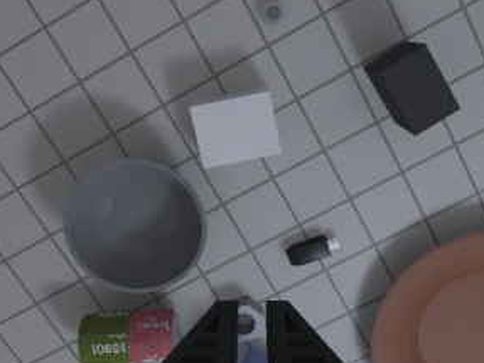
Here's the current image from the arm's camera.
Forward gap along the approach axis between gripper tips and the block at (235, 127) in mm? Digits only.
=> 179
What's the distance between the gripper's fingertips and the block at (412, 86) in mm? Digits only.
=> 185
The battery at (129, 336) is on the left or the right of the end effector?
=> left
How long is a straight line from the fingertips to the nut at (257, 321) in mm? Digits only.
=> 222
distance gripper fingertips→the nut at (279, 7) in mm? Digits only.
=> 212
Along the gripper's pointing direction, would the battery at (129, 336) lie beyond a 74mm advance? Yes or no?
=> Yes
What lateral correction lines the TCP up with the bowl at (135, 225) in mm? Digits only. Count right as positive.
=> -76
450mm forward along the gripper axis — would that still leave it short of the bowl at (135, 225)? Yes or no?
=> No
